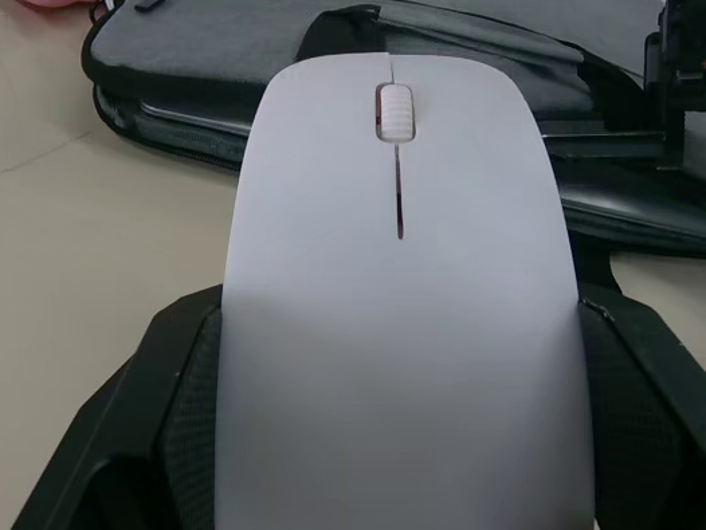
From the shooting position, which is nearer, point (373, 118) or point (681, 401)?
point (681, 401)

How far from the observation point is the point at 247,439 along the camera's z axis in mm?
73

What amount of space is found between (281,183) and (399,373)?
0.036 m

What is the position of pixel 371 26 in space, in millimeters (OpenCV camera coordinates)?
(9, -128, 277)

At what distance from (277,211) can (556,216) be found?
0.148 feet

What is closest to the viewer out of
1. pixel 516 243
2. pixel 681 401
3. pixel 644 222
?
pixel 681 401

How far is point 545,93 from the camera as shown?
0.254m

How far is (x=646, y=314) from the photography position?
0.074 meters

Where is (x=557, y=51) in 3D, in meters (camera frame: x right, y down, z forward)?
(0.108, -0.112, 0.271)

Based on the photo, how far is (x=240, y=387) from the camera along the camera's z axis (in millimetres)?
74

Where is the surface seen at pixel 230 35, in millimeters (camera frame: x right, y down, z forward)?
(-64, -119, 266)

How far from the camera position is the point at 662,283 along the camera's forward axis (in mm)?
252

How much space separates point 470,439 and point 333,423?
1.9 cm

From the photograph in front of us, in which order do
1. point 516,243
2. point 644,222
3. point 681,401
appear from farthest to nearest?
point 644,222 → point 516,243 → point 681,401

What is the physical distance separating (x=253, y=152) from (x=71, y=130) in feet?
0.740

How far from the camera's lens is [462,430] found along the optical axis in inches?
2.83

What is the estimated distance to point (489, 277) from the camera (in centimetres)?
7.8

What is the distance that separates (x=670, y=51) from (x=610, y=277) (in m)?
0.100

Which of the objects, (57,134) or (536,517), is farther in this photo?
(57,134)

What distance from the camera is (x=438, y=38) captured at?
27.6 centimetres

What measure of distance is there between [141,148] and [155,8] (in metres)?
0.085

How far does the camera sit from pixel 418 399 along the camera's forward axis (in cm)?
7.3
